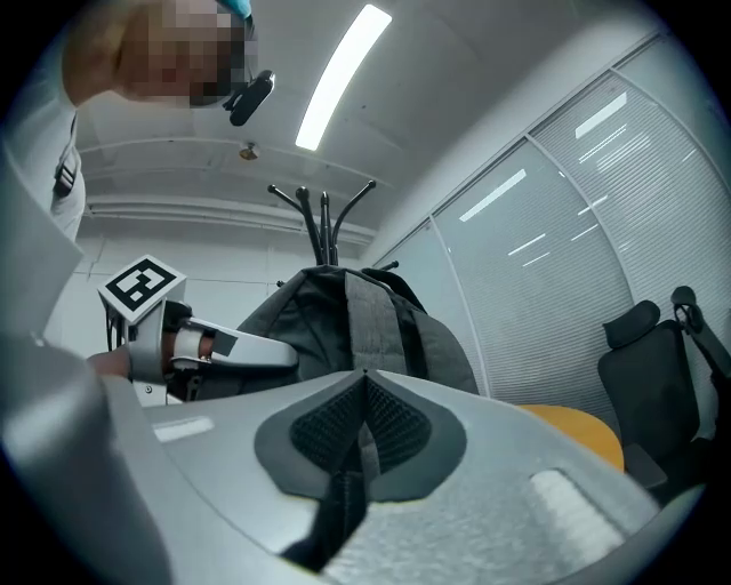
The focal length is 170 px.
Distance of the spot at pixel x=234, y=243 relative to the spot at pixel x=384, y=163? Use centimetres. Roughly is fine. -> ~216cm
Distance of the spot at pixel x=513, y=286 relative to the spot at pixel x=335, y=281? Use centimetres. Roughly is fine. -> ~122cm
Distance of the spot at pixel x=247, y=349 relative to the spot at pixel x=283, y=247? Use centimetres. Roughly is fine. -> ~227cm
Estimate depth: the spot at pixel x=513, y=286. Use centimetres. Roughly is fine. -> Estimated at 92cm.
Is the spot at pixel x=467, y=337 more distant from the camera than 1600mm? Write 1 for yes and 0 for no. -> 0
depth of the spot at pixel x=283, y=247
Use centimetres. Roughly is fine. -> I'd say 209cm.
